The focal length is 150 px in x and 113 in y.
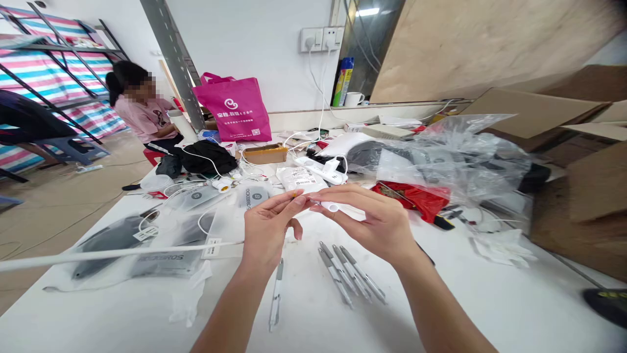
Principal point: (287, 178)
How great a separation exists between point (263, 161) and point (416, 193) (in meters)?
0.565

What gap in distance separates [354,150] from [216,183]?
0.540 meters

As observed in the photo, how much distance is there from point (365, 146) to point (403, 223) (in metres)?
0.514

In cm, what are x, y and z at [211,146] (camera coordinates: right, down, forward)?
(-32.0, -17.8, 64.6)

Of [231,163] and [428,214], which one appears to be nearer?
[428,214]

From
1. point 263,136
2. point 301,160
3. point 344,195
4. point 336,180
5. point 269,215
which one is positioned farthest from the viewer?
point 263,136

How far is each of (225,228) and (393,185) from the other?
57.1cm

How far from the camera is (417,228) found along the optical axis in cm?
46.0

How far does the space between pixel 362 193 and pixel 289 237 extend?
308mm

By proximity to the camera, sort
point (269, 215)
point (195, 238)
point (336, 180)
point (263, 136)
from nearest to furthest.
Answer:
1. point (269, 215)
2. point (195, 238)
3. point (336, 180)
4. point (263, 136)

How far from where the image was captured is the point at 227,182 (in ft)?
1.838

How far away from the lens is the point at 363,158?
22.14 inches

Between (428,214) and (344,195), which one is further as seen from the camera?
(428,214)

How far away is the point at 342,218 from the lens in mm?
193

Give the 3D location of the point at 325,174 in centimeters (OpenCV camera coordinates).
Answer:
(14.5, -2.2, 57.7)

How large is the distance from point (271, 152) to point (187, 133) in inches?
23.31

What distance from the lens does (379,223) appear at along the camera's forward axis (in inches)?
6.78

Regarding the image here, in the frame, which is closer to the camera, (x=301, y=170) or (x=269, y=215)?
(x=269, y=215)

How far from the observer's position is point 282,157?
0.688 metres

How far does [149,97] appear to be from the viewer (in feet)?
3.740

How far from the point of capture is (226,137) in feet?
2.703

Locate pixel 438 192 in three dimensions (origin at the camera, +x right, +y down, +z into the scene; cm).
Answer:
(43.5, 5.5, 44.0)

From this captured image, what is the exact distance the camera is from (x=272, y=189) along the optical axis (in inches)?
21.64
